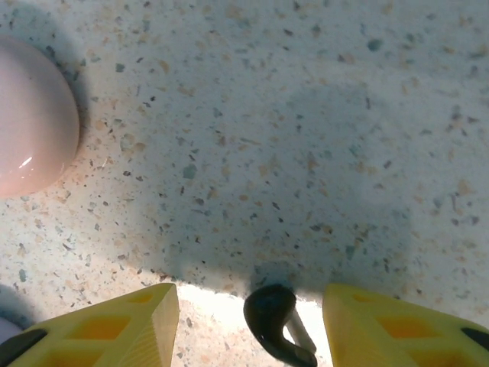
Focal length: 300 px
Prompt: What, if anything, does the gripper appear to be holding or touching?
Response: Possibly a dark, curved object between its fingers; contact is unclear

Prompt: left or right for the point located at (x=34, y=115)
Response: left

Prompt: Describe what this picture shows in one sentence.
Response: A gripper with two yellow fingers is over a pale speckled surface, with a dark curved object near the fingertips and a smooth, rounded pale pink object at the left edge.

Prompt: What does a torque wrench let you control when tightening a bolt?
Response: It lets you control how much turning force is applied to the bolt.

